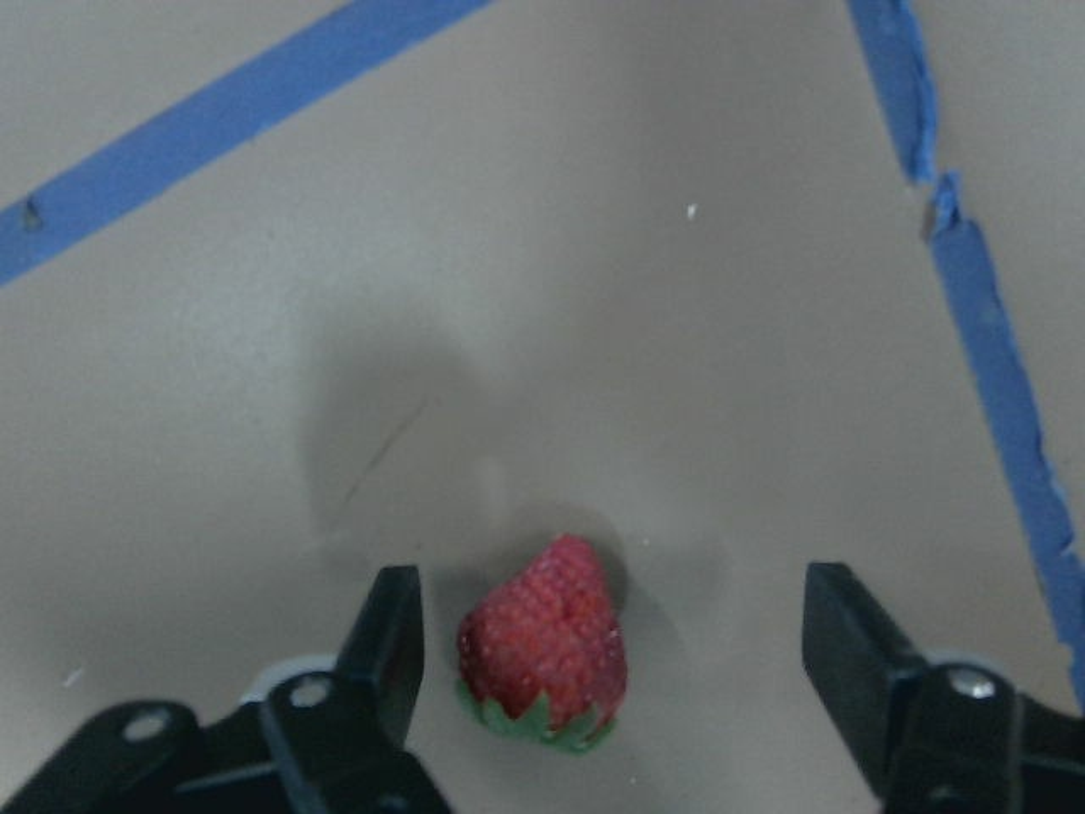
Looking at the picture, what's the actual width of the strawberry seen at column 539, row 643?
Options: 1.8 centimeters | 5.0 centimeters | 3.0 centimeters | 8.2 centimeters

3.0 centimeters

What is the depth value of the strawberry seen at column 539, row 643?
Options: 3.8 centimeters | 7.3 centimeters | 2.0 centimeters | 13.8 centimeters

13.8 centimeters

